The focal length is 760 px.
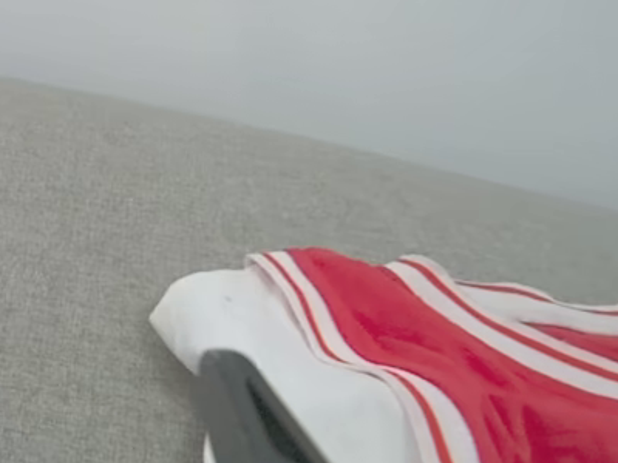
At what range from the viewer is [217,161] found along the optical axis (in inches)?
15.00

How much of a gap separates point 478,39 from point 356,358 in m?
0.37

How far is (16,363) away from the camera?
231 mm

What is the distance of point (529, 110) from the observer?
0.61 metres

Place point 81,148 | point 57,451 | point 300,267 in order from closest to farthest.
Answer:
point 57,451
point 300,267
point 81,148

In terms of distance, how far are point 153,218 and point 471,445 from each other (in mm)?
155

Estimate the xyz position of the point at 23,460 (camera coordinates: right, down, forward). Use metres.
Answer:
(-0.078, 0.066, 0.204)

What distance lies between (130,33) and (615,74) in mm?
332

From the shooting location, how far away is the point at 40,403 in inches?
8.74

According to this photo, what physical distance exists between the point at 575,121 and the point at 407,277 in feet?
1.17

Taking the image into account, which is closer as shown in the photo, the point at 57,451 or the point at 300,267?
the point at 57,451

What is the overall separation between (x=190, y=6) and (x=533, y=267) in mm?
276

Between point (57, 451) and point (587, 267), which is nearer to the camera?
point (57, 451)

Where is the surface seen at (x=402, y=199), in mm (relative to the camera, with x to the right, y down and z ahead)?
(42, -15, 404)

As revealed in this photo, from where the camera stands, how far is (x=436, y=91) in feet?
1.93

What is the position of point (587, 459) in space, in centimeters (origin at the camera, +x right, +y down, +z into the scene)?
(7.9, 6.7, 25.6)

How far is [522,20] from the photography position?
0.57 meters

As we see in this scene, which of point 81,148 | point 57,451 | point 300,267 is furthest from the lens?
point 81,148

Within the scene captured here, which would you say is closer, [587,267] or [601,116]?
[587,267]

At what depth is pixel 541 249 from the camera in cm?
39.9

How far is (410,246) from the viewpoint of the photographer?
0.36 m

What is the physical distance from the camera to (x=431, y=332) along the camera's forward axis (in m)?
0.29
